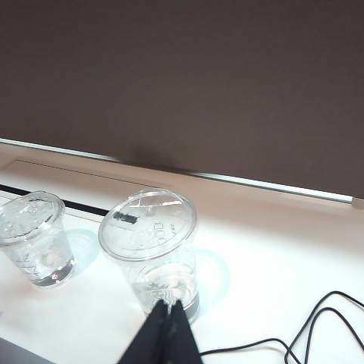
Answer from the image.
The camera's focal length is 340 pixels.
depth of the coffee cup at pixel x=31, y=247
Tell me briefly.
Maybe 41.1 centimeters.
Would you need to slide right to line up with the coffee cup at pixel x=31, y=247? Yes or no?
No.
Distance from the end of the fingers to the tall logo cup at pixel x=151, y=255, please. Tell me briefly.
My estimate: 21.1 centimeters.
